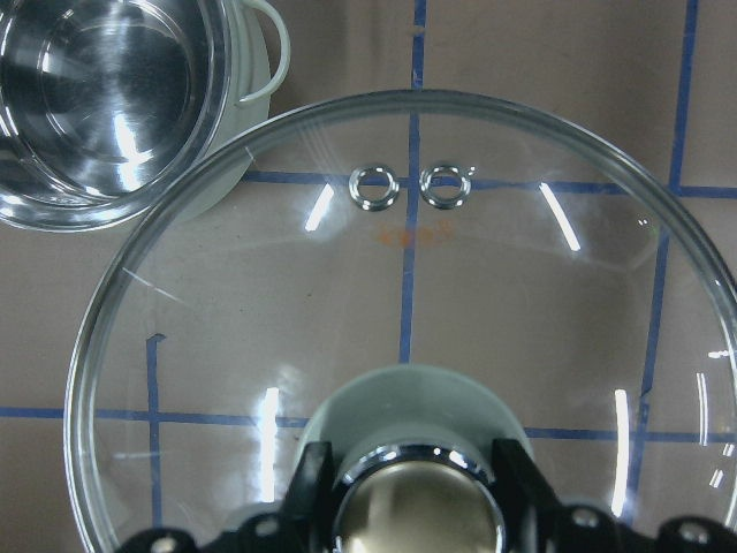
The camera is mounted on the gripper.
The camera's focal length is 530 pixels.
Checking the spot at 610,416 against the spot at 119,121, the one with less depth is the spot at 119,121.
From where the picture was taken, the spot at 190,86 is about 440 mm away.
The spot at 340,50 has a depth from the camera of 471 mm.
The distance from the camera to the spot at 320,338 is 510 mm.
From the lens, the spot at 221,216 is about 495 mm away.
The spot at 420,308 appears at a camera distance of 505 mm.
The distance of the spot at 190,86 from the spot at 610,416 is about 487 mm.
